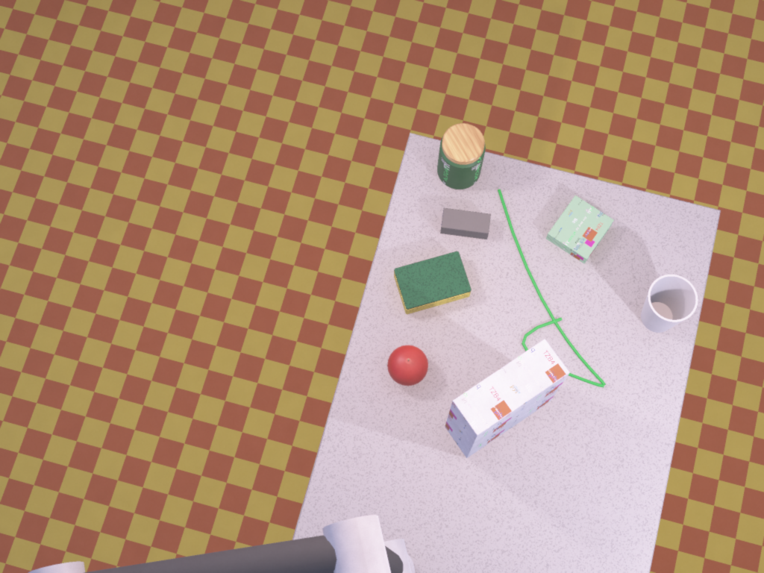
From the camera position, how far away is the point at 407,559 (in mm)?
1686

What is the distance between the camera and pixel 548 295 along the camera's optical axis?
6.386 ft

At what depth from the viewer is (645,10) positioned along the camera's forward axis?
2.88m

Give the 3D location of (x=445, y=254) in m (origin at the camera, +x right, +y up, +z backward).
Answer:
(0.104, 0.053, -1.930)

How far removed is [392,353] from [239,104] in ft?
3.70

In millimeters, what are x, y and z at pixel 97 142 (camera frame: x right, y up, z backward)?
(-674, 342, -2761)

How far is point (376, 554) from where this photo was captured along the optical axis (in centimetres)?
130.2

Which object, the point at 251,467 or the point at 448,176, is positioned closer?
the point at 448,176

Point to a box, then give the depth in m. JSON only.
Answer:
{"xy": [505, 398], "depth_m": 1.686}

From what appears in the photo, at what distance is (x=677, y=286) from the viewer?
1872 millimetres

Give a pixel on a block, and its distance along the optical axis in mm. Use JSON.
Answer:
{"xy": [465, 223], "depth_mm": 1952}

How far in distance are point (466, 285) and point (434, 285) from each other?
53mm

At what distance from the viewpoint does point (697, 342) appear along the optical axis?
8.596 feet

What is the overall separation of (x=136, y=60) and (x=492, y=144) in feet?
2.90

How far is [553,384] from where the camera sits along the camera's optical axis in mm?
1702

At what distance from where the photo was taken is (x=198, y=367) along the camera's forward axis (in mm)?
2597

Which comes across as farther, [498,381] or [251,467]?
[251,467]

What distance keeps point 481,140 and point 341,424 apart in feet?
1.69

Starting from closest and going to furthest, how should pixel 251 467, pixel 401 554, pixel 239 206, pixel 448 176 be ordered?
pixel 401 554 → pixel 448 176 → pixel 251 467 → pixel 239 206
